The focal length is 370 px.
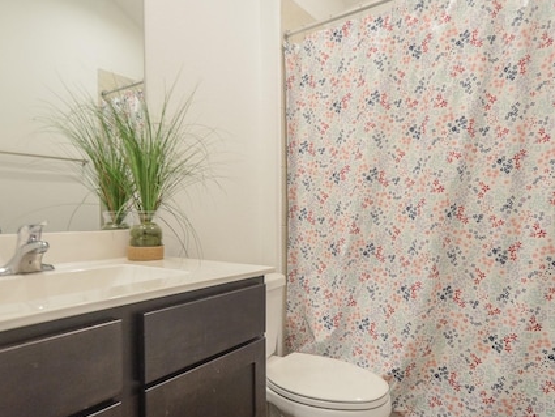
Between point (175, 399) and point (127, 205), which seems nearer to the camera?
point (175, 399)

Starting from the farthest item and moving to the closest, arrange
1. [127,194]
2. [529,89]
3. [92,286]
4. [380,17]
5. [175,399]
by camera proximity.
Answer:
1. [380,17]
2. [529,89]
3. [127,194]
4. [92,286]
5. [175,399]

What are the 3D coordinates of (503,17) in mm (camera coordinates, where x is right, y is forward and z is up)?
(806, 1396, 686)

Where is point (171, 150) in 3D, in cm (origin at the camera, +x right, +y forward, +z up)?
(-38, 128, 21)

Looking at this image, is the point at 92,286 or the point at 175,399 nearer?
the point at 175,399

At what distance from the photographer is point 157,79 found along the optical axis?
128 centimetres

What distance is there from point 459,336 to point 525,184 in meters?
0.60

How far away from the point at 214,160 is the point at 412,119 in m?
0.83

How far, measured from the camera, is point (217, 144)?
60.5 inches

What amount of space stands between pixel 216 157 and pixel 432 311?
42.1 inches

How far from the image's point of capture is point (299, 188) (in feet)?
5.96

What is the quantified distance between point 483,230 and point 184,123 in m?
1.19

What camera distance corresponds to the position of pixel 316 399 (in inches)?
45.6

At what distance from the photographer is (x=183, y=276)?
0.81 meters

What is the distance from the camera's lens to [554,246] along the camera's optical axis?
1.30 m

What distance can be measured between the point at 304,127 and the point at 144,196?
97cm

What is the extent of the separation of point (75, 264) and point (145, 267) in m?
0.21

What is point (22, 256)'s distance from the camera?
2.66 ft

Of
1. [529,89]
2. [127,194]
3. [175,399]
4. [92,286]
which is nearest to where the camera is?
[175,399]

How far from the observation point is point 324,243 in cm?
174

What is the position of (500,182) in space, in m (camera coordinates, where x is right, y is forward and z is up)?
(0.80, 1.39, 0.09)

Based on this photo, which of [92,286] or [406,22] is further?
[406,22]

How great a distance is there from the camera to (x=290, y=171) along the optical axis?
1866mm
